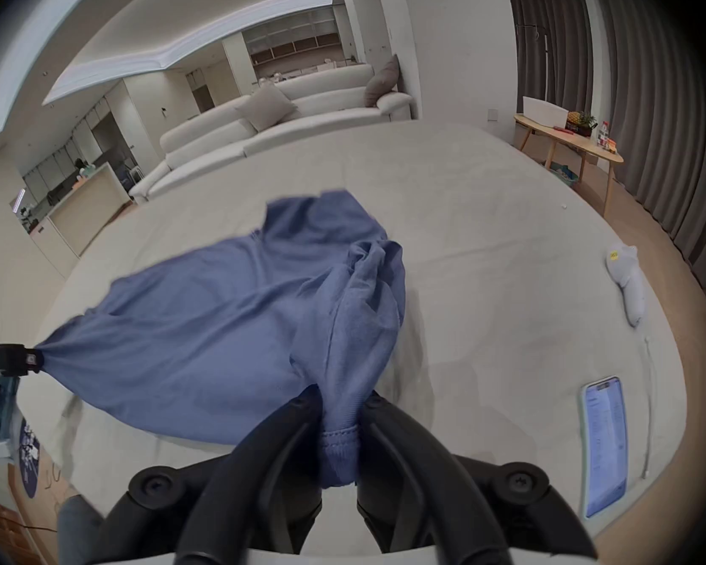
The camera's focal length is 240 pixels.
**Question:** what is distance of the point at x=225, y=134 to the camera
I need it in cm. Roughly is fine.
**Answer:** I'd say 184 cm.

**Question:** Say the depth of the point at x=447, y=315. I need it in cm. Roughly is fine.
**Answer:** Looks like 25 cm.

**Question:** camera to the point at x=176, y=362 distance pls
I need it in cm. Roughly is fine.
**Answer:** Maybe 20 cm.

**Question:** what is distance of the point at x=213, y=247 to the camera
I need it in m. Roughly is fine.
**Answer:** It's roughly 0.38 m from the lens.

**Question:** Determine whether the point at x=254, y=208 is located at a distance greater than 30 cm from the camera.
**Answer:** Yes.

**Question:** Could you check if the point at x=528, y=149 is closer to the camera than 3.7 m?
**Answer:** Yes.

